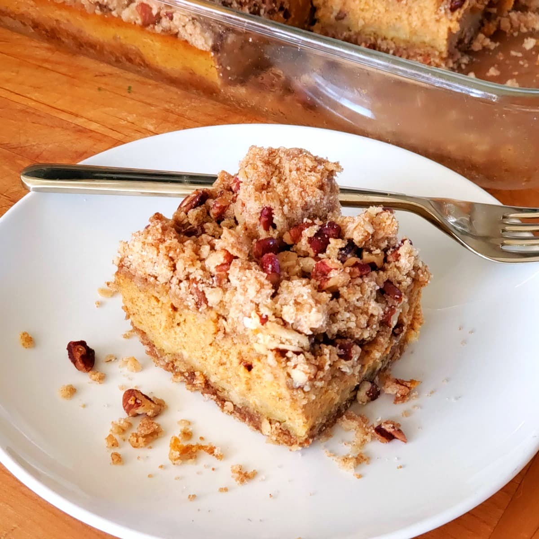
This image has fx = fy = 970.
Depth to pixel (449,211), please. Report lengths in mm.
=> 316 millimetres
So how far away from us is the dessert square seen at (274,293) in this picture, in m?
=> 0.261 metres
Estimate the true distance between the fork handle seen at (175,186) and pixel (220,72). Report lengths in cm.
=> 10.1 centimetres
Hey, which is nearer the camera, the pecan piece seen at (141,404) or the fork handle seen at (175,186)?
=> The pecan piece
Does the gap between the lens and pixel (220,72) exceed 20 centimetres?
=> Yes
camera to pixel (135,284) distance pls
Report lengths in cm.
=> 28.5 centimetres
